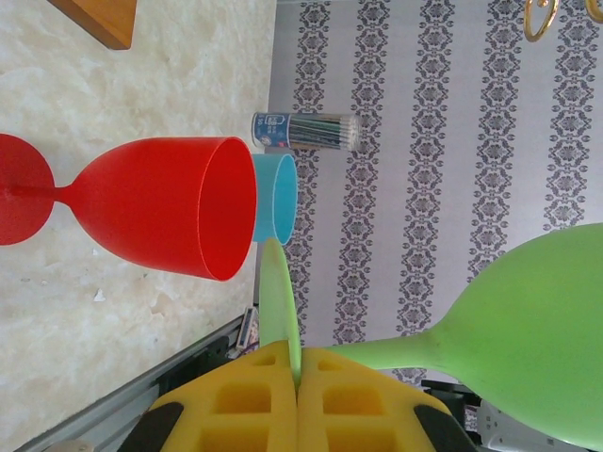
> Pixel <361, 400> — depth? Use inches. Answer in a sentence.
Pixel <361, 400> has a depth from the camera of 2.8 in.
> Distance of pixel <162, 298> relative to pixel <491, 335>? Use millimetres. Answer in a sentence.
The segment joining pixel <491, 335> and pixel <162, 298> has a length of 407 mm.
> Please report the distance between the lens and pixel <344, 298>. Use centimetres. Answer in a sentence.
The range from the camera to pixel <344, 298> is 82.3 cm.
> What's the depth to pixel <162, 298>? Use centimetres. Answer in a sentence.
Pixel <162, 298> has a depth from the camera of 44.9 cm.
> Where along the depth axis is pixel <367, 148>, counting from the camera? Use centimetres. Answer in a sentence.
Seen from the camera, pixel <367, 148> lies at a depth of 81.6 cm.
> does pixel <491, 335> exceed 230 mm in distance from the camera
No.
